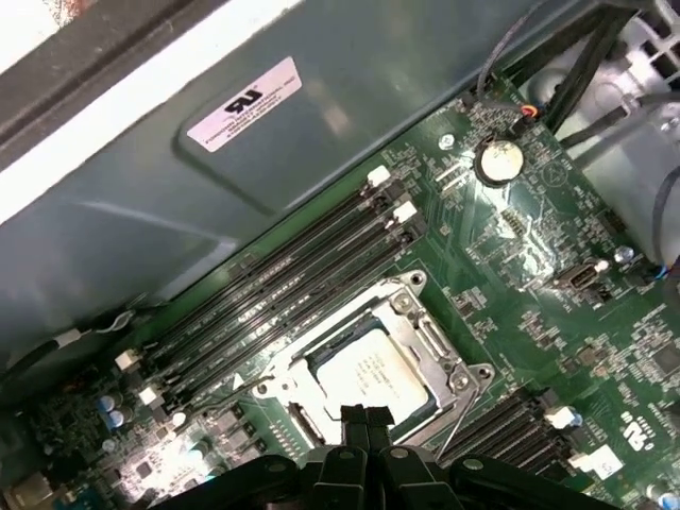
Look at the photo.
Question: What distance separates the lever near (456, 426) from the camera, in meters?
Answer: 0.201 meters from the camera.

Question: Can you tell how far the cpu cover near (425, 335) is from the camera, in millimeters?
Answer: About 199 millimeters.

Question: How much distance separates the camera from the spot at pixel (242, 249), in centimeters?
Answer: I'd say 21.5 centimeters.

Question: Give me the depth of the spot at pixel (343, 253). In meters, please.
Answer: 0.206 meters.

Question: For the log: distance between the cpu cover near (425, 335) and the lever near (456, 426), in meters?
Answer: That's roughly 0.047 meters.

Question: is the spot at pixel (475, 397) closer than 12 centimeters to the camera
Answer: no

